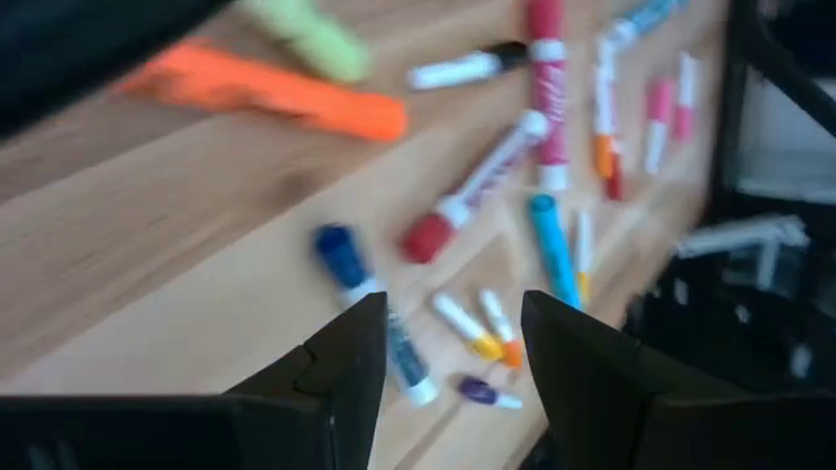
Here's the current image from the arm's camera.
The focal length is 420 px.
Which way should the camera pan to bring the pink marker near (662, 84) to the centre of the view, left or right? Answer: right
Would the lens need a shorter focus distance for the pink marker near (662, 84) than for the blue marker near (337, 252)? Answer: no
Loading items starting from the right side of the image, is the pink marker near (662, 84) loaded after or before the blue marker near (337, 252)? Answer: before
